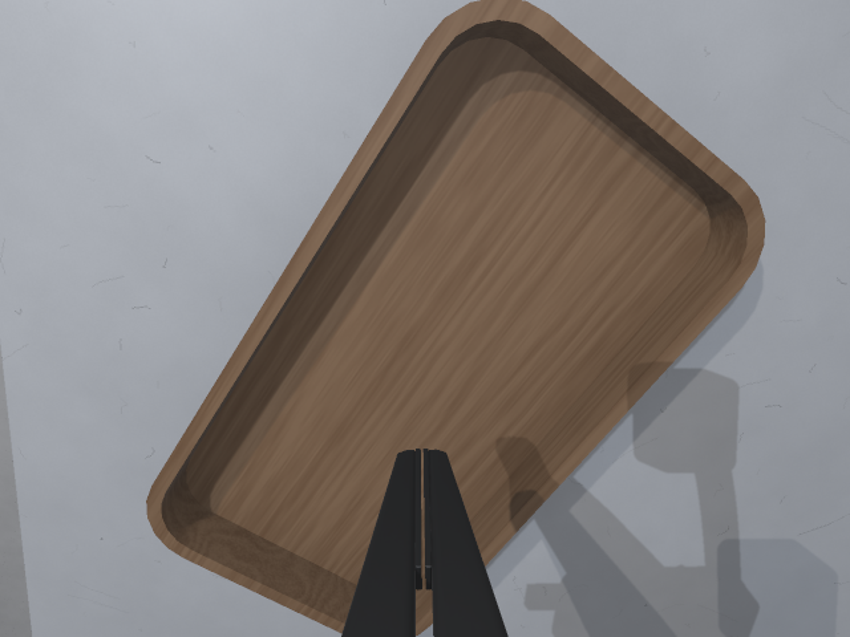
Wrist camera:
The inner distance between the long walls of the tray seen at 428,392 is 13.6cm.
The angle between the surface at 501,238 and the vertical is 90 degrees.
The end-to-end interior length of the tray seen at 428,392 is 25.5cm.
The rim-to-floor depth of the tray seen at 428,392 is 2.5cm.
